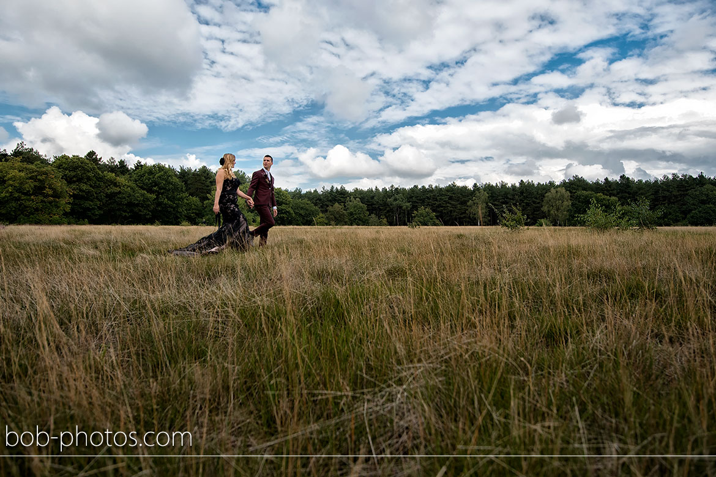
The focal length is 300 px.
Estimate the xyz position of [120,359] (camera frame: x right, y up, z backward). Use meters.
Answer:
(-1.39, -0.71, -1.74)

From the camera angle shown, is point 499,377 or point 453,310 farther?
point 453,310

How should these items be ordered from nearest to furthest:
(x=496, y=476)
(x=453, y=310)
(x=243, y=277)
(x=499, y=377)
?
(x=496, y=476)
(x=499, y=377)
(x=453, y=310)
(x=243, y=277)

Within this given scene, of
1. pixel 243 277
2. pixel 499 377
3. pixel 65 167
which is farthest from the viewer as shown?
pixel 65 167

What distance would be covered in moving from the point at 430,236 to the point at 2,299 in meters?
8.00

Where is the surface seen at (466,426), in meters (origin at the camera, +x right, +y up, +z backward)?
(0.42, -0.74, -1.16)

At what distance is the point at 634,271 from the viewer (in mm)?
3584

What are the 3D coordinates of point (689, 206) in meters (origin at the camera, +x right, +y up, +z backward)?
(74.10, 7.17, -66.19)

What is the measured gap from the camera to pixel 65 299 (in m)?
2.75

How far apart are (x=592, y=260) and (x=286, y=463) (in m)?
4.59

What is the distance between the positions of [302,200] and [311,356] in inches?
3108

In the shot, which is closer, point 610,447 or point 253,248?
point 610,447

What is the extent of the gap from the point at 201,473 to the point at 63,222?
176ft

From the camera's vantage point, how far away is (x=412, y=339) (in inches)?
73.4

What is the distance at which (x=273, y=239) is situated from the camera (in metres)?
10.0

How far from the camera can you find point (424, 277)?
3.32 metres

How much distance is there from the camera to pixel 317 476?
1.04m

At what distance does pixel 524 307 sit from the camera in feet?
8.30

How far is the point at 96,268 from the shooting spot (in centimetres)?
411

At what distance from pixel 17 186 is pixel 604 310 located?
174ft

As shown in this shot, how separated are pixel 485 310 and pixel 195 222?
64525 mm

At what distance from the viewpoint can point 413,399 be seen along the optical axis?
1330 millimetres

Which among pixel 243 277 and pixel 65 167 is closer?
pixel 243 277
